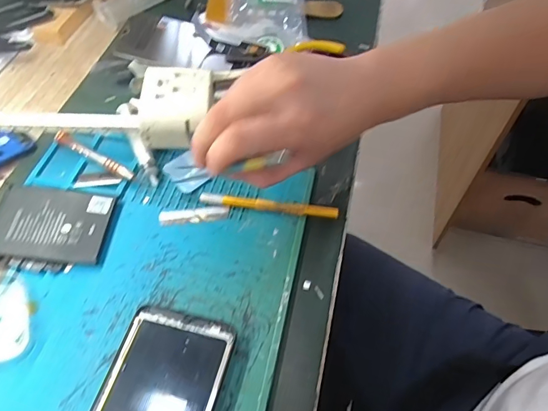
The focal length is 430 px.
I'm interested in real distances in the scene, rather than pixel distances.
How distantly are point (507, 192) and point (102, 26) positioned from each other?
971mm

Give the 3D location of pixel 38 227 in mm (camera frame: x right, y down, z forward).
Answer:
(-185, 18, 335)

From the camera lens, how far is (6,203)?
34.6 centimetres

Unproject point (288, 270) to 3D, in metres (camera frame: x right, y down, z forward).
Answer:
(0.011, 0.049, 0.325)

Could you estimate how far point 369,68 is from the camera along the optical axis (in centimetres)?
31.0

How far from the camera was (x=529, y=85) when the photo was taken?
34.1cm

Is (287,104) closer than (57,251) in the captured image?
Yes

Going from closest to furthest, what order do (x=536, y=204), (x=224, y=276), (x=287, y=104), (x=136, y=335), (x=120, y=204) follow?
1. (x=287, y=104)
2. (x=136, y=335)
3. (x=224, y=276)
4. (x=120, y=204)
5. (x=536, y=204)

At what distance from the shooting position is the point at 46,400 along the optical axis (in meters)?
0.276

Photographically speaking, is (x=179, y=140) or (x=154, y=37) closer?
(x=179, y=140)

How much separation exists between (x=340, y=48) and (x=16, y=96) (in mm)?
350

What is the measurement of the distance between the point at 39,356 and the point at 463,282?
3.827ft

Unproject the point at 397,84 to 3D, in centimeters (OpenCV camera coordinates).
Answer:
(9.0, -8.9, 31.4)

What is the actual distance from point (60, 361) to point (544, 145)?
1.103m

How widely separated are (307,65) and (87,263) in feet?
0.720

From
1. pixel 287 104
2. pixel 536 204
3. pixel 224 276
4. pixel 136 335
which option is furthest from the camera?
pixel 536 204

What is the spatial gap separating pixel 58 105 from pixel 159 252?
223 mm

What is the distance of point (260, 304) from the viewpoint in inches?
12.33

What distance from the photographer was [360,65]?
310mm

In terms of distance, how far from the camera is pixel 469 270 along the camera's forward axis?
1.210m

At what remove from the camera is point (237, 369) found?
0.934 feet

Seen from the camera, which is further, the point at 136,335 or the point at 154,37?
the point at 154,37

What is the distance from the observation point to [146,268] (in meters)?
0.331
